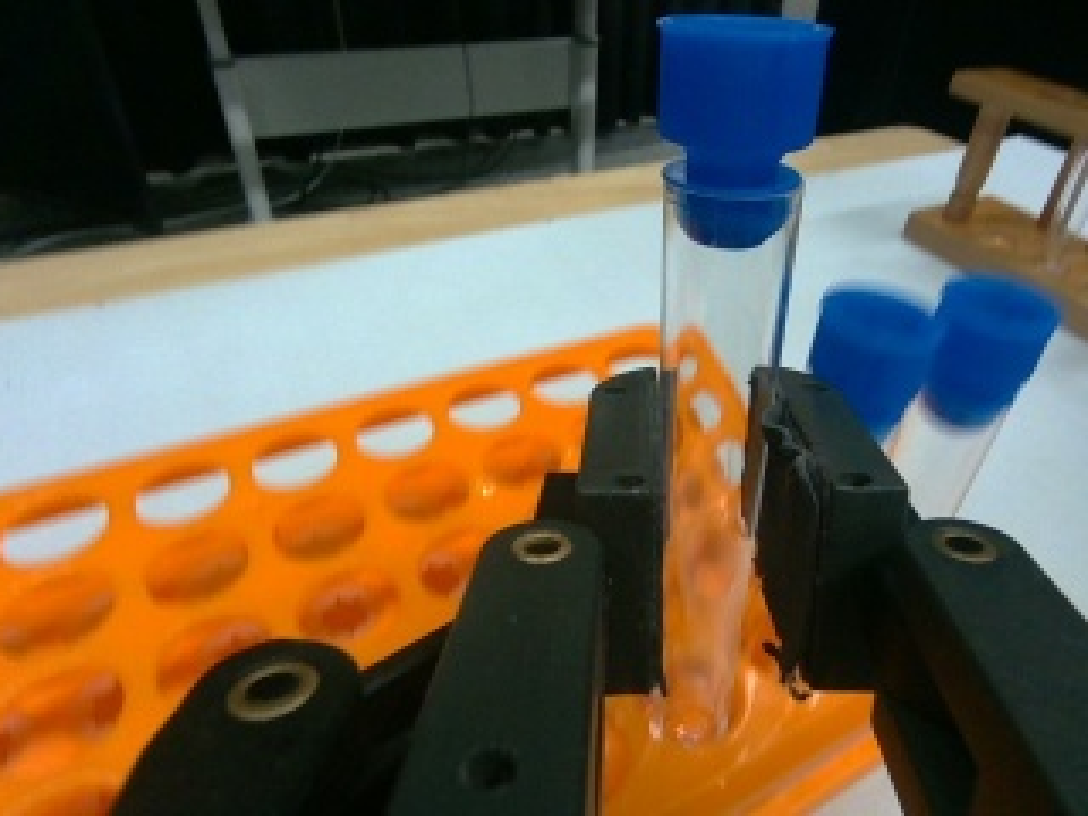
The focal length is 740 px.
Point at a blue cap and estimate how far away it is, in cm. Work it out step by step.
Position in the image: (997, 317)
Edge pixels: (961, 426), (1009, 281)
Size in the image = sqrt((1009 - 961)^2 + (426 - 281)^2) = 153 px
Physical size: about 2.3 cm
Depth = focal length * physical size / size in the image = 740 * 2.3 / 153 = 11.1 cm
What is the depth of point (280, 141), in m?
1.881
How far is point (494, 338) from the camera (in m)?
0.295
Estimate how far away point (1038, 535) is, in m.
0.232
